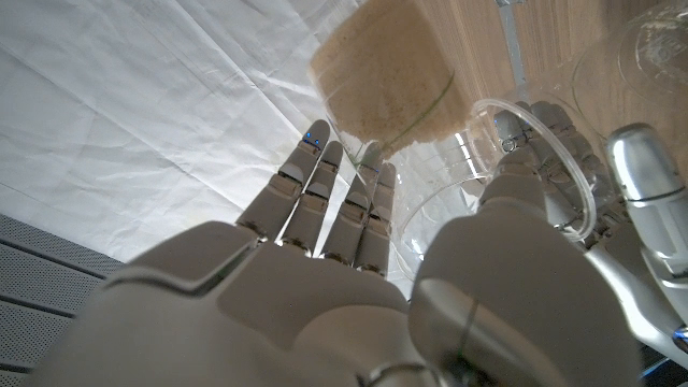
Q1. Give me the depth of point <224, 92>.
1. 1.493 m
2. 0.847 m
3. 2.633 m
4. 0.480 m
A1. 4

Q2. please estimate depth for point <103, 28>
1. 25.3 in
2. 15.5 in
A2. 2

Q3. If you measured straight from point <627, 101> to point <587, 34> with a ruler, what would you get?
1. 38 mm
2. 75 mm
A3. 2

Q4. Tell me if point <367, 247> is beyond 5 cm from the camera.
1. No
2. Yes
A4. 2

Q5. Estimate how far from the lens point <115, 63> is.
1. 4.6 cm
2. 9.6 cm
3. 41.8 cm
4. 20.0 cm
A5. 3

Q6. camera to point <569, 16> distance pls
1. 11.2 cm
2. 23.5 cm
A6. 2

